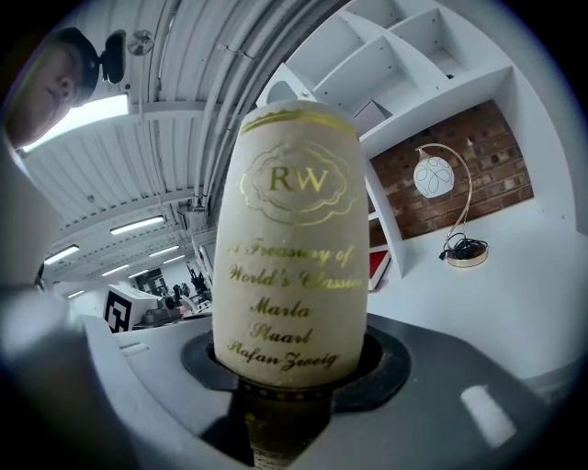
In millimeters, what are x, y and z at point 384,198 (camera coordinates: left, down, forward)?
(-394, -165, 534)

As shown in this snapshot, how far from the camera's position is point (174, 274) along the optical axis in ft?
13.023

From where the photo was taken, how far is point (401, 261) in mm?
459

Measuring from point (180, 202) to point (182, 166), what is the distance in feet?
4.317

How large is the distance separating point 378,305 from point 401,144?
0.724 meters

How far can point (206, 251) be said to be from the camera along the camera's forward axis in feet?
7.080

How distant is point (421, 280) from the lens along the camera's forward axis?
0.356 meters

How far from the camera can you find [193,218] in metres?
3.255

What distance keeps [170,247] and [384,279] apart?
5.594 meters

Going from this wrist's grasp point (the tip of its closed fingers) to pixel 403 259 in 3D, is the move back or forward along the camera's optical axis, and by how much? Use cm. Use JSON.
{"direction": "forward", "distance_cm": 39.0}

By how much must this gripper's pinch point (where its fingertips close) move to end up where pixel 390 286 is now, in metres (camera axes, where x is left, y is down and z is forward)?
(-0.351, 0.127, 0.314)

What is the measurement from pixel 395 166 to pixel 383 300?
24.70 inches

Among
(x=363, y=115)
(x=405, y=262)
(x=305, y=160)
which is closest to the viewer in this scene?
(x=305, y=160)

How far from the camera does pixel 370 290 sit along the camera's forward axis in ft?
1.504

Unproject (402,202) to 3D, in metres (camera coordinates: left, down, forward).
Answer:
(-0.553, -0.174, 0.592)

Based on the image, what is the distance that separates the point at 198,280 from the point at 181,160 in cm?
449.6

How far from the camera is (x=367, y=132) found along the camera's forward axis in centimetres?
37.1

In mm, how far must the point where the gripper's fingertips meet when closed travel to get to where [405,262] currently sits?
620

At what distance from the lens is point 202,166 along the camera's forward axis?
1.788 m

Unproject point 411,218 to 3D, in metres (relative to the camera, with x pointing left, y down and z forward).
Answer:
(-0.592, -0.094, 0.579)

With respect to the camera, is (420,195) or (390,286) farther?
(420,195)

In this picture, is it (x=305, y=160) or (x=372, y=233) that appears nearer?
(x=305, y=160)

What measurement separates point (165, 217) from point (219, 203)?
1.659 m

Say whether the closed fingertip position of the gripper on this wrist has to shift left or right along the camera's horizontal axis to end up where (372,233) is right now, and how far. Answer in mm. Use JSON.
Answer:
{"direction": "right", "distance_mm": 466}

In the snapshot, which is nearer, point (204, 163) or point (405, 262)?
point (405, 262)

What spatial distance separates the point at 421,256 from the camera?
46.4 centimetres

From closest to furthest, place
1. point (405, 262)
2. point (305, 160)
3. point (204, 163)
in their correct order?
point (305, 160) → point (405, 262) → point (204, 163)
